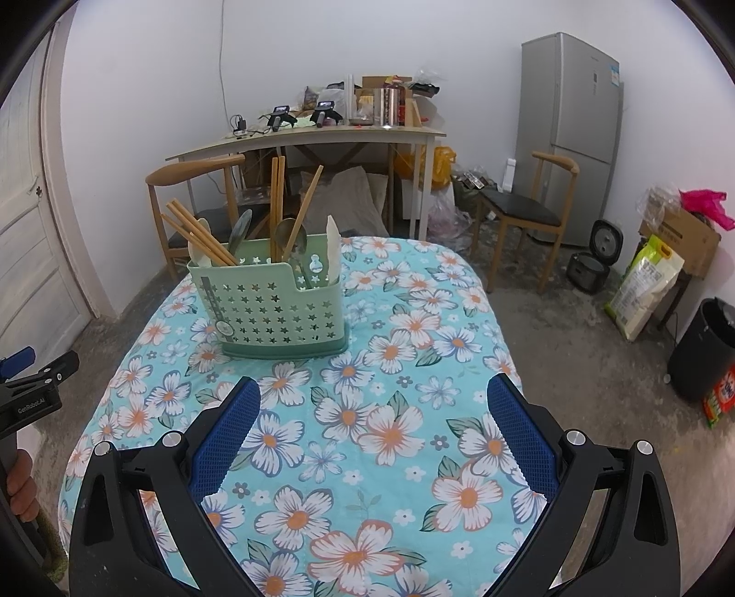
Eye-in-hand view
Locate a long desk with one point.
column 321, row 136
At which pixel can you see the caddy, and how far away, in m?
column 271, row 308, 0.301 m
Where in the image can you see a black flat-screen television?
I can't see the black flat-screen television here.
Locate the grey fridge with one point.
column 570, row 138
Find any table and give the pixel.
column 413, row 349
